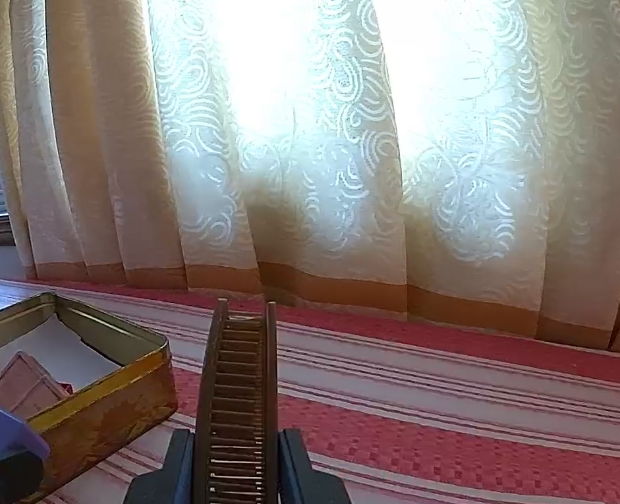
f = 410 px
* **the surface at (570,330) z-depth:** 15.0in
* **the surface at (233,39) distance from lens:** 15.7in
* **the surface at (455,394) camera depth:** 11.5in
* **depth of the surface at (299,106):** 15.6in
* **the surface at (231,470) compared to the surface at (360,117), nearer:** The surface at (231,470)
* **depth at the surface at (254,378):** 4.8in
